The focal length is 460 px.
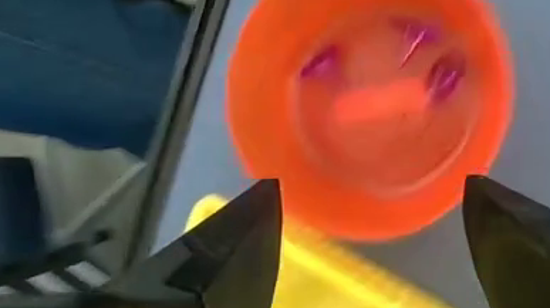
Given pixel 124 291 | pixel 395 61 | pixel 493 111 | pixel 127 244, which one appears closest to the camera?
pixel 124 291

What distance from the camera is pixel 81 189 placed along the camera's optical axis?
1262 mm

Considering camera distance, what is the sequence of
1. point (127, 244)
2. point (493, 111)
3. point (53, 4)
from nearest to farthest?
1. point (493, 111)
2. point (127, 244)
3. point (53, 4)

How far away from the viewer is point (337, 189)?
0.731 feet

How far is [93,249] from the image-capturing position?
0.55 metres

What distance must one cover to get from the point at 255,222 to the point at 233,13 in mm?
197

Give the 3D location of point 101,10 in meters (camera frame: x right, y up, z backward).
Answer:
(-0.193, 0.162, -0.536)

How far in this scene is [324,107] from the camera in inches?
9.08

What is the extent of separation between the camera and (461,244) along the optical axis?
0.21m

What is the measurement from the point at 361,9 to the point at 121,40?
0.39 m

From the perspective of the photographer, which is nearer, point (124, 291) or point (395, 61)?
point (124, 291)

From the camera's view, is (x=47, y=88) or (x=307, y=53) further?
(x=47, y=88)

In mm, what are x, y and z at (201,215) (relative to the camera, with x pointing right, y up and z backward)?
(-30, -25, -199)

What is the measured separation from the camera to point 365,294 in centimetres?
16.9

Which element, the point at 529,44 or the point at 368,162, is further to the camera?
the point at 368,162

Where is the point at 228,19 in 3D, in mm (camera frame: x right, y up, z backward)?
(-25, 75, -258)

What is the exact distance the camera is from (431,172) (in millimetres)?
207

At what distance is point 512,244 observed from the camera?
0.262 feet

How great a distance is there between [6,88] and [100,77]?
0.11 metres

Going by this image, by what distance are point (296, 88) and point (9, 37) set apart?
442mm

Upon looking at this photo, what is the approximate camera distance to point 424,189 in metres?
0.20

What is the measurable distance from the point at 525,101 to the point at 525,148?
2.1cm
